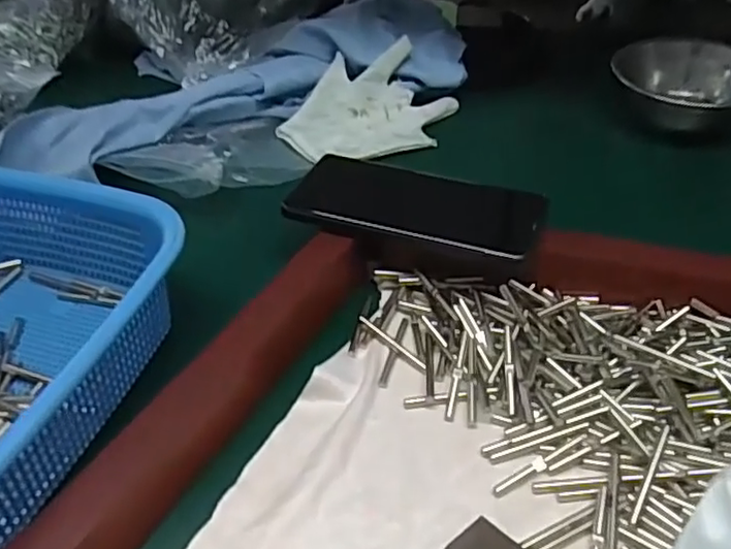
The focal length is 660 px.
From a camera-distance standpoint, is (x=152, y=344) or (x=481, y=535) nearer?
(x=481, y=535)

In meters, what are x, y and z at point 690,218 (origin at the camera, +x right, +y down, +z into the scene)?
(0.305, -0.053, 0.615)

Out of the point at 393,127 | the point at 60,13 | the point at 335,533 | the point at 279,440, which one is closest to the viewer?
the point at 335,533

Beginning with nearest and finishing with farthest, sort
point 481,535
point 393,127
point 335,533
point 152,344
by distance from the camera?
1. point 481,535
2. point 335,533
3. point 152,344
4. point 393,127

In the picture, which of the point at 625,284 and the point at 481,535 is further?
the point at 625,284

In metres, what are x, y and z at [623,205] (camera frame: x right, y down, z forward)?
(0.249, -0.066, 0.634)

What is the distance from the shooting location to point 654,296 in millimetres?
393

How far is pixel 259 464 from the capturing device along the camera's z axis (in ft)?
1.097

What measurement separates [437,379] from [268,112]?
1.060 feet

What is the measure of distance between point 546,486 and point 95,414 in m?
0.231

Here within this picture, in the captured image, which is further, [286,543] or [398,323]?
[398,323]

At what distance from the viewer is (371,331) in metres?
0.396

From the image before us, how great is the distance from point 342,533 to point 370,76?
0.410 m

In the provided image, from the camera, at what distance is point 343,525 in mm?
307

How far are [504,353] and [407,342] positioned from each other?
0.058m

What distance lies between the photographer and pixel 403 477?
1.069 ft

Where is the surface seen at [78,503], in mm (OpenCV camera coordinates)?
(-120, 96, 274)

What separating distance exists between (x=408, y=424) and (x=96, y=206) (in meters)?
0.226

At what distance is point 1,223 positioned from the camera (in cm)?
43.1

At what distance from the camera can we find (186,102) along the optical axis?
0.551m

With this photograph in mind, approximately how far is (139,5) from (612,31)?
476 mm

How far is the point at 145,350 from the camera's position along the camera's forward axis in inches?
14.67

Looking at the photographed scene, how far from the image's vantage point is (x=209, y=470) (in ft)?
1.079
